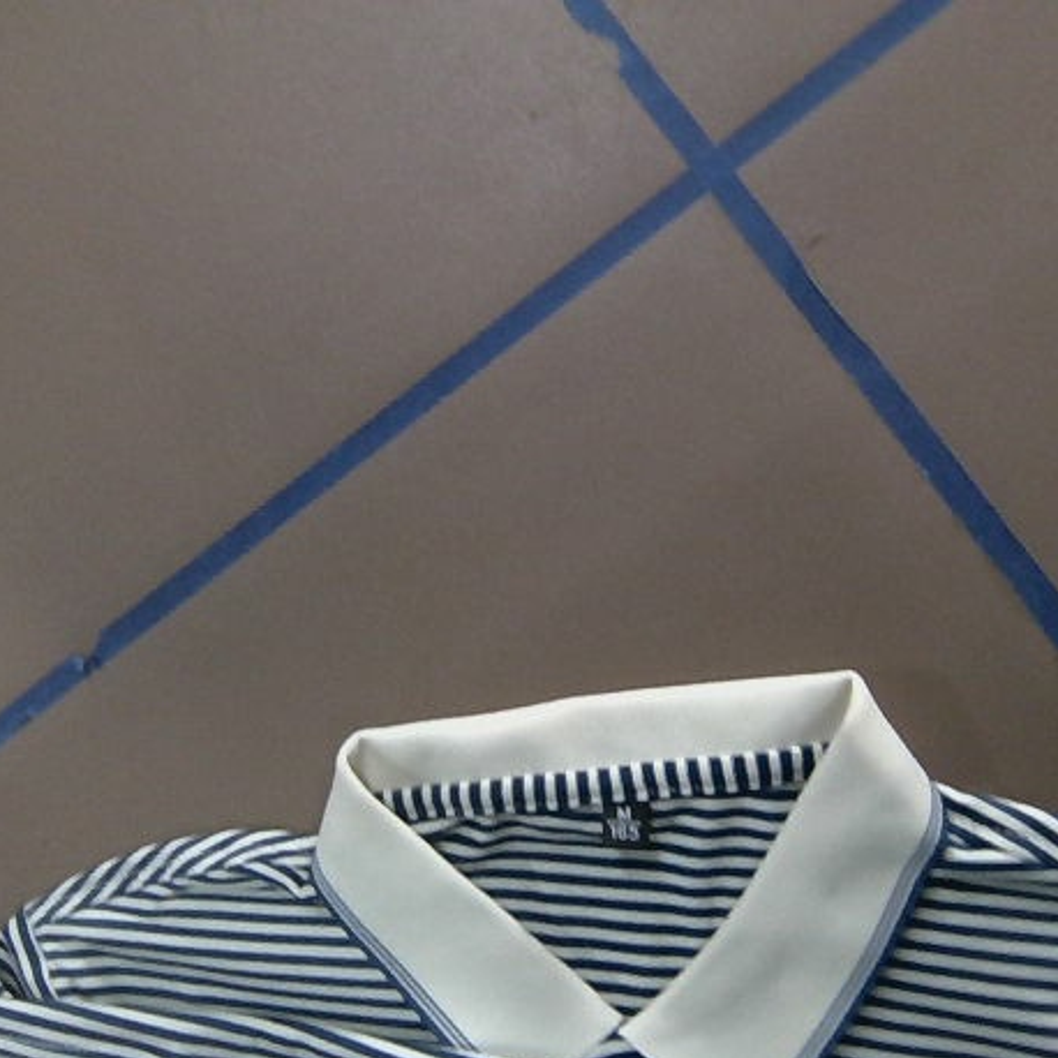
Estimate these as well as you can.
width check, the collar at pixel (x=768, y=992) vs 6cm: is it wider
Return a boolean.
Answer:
true
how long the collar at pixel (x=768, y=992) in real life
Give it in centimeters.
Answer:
16.9cm
